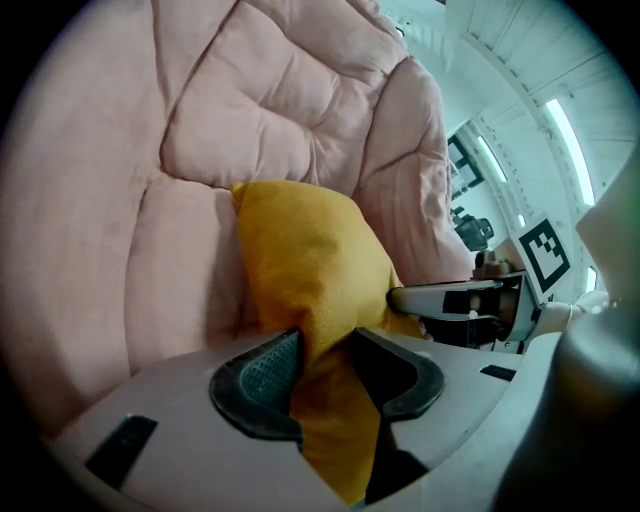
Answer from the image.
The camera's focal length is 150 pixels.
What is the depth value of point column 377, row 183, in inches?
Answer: 11.9
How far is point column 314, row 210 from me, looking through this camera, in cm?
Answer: 12.7
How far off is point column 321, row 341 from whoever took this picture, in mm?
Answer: 88
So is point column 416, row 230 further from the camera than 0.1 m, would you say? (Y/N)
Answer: Y
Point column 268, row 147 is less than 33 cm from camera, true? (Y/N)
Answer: Y
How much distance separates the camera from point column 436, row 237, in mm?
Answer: 224
